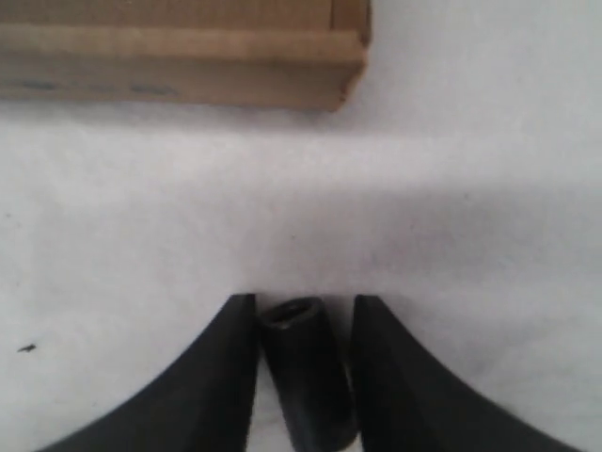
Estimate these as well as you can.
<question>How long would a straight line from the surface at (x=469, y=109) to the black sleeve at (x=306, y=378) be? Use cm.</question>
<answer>7.9 cm</answer>
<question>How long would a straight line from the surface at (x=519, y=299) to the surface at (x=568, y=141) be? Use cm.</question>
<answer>4.4 cm</answer>
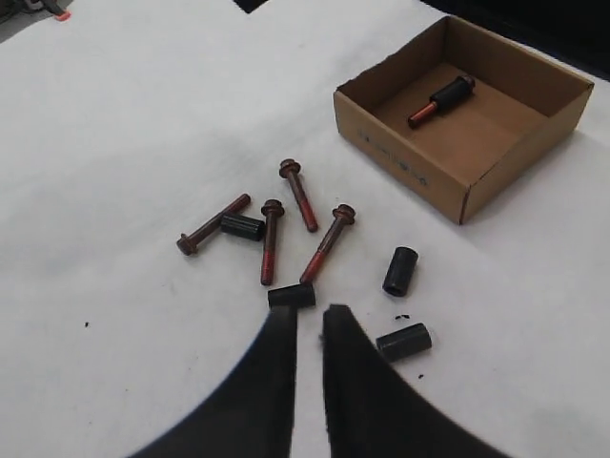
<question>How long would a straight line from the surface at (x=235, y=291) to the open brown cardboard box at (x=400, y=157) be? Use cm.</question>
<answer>17.0 cm</answer>
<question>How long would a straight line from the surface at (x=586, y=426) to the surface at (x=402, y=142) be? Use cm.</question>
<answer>22.2 cm</answer>
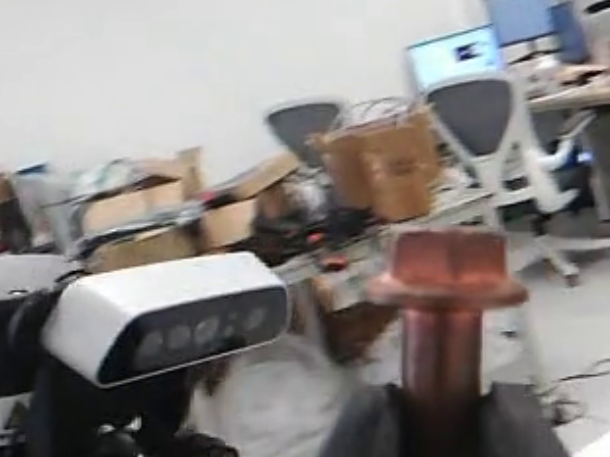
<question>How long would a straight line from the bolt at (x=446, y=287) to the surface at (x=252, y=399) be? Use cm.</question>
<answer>258.3 cm</answer>
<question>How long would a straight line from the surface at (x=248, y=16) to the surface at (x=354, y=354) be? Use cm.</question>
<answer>166.5 cm</answer>
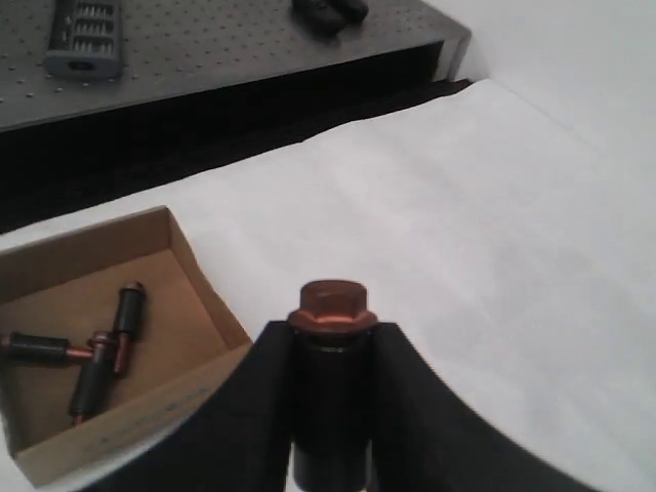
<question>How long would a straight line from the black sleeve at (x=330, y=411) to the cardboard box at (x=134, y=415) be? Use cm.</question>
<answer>26.9 cm</answer>
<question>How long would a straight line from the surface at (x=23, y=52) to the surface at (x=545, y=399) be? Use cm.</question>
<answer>60.9 cm</answer>
